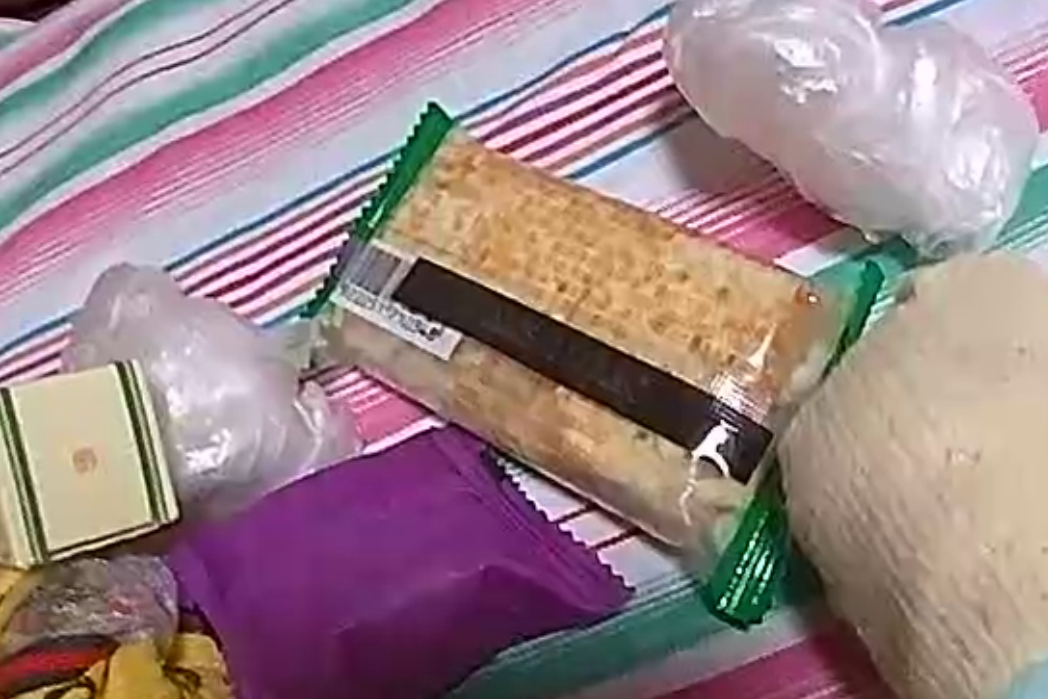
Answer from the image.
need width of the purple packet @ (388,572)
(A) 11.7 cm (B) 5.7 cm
B
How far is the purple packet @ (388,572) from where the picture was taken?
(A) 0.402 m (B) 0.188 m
B
